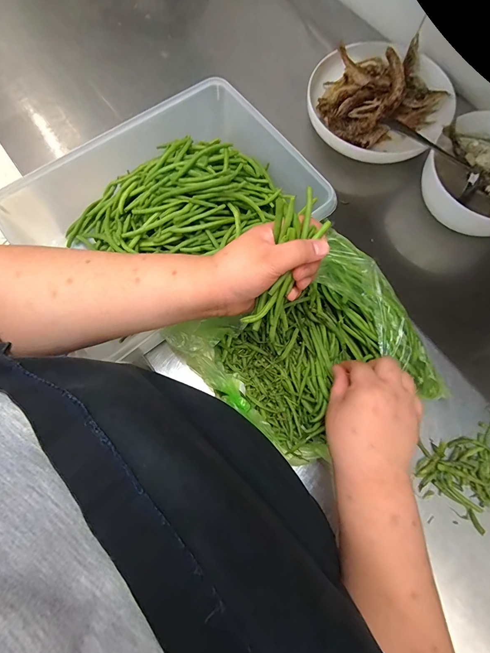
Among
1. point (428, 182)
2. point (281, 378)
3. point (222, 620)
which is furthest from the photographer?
point (428, 182)

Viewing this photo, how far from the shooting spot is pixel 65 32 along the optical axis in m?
0.567

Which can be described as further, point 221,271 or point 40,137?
point 40,137

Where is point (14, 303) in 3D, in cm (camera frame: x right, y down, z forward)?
(-19.7, -2.0, 26.5)

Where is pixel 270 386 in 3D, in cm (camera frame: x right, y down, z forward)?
(3.1, 7.1, 38.7)

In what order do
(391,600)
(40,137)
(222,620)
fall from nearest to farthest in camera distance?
(222,620), (391,600), (40,137)

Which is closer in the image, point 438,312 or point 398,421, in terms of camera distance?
point 398,421

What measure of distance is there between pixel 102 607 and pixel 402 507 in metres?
0.226

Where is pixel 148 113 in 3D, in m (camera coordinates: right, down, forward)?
(-0.132, -0.291, 0.416)

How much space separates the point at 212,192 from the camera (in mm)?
387

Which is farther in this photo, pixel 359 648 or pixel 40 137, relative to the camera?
pixel 40 137

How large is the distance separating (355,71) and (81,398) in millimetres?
626

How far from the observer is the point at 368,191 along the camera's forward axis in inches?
22.87

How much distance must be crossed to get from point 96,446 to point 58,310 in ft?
0.483

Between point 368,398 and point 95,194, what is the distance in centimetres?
48.6

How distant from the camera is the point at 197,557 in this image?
6.36 inches

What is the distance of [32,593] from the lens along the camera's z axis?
124mm

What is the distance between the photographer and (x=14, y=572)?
0.126 metres

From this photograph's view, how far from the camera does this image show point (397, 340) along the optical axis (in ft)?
1.184

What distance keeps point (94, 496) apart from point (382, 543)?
0.226m

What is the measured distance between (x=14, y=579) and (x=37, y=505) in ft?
0.090

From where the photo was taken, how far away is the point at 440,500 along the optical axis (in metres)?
0.396

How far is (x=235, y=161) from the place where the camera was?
0.415 m
